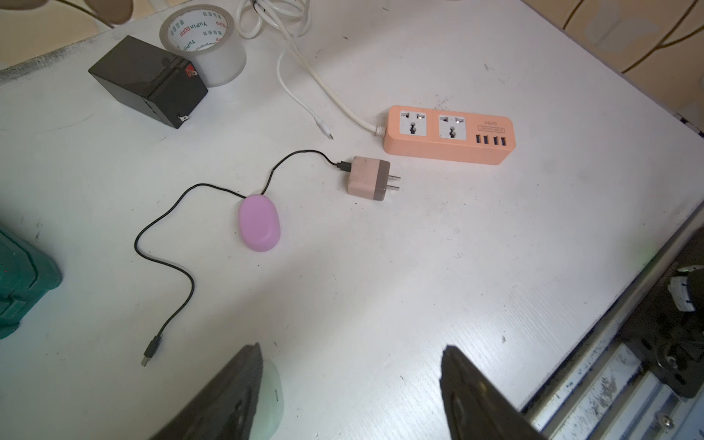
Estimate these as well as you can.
**Question:** How far is it, along the gripper's heading, from the fingertips to the pink oval headset case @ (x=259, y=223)? Tell me briefly.
**Answer:** Estimated 16.8 cm.

**Question:** How far does the hand need to go straight ahead to be even with the beige plug adapter? Tell me briefly.
**Answer:** Roughly 21.0 cm ahead of the tips.

**Question:** How far across, left or right, is the pink oval headset case from the jaws? Answer in a sentence.
**Answer:** My estimate is 9.6 cm to the left.

**Question:** How far do I shift left or right to line up with the beige plug adapter? Tell me briefly.
**Answer:** About 2.0 cm to the right.

